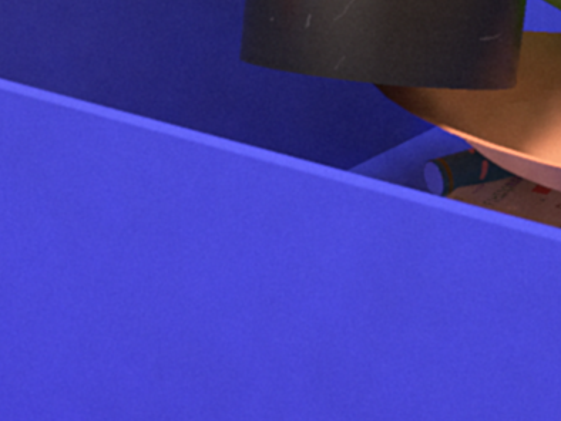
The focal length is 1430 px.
**Question:** which one is more distant point column 504, row 192 or point column 360, row 336
**Answer:** Point column 504, row 192.

**Question:** For this photo, is point column 412, row 90 or point column 433, row 81 closer to the camera?
**Answer:** Point column 433, row 81.

**Question:** Is point column 513, row 269 at a shallower depth than point column 513, row 138? (Y/N)
**Answer:** Y.

**Question:** Is the gap between the camera and point column 333, row 98 smaller than 28 centimeters? (Y/N)
**Answer:** N.

